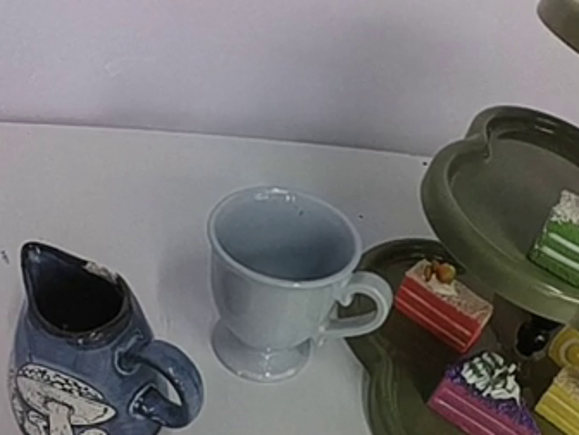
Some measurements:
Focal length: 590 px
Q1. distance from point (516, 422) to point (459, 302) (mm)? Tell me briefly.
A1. The actual distance between point (516, 422) and point (459, 302) is close to 95 mm.

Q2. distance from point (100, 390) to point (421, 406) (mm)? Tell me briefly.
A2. The actual distance between point (100, 390) and point (421, 406) is close to 198 mm.

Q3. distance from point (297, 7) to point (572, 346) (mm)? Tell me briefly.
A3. The actual distance between point (297, 7) and point (572, 346) is close to 384 mm.

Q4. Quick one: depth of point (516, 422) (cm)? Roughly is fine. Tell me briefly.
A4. In this image, the depth of point (516, 422) is roughly 33 cm.

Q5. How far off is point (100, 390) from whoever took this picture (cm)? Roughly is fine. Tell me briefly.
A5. The range from the camera to point (100, 390) is 27 cm.

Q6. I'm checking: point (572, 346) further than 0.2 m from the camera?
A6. Yes

